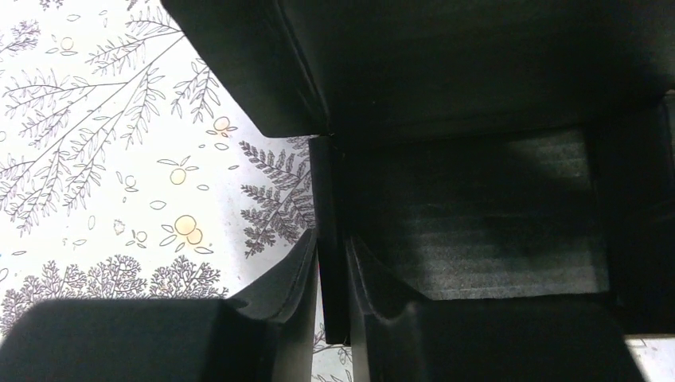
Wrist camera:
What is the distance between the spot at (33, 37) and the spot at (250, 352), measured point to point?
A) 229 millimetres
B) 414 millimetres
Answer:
A
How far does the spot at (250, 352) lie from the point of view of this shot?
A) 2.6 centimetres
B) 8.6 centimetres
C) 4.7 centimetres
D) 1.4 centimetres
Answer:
C
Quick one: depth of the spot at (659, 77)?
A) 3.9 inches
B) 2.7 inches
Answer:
A
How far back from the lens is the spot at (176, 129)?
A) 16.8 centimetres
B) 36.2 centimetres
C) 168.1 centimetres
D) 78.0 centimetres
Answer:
A
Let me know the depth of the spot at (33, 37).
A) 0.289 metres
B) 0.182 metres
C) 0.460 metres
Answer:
B
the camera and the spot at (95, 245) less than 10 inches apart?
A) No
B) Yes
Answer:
B
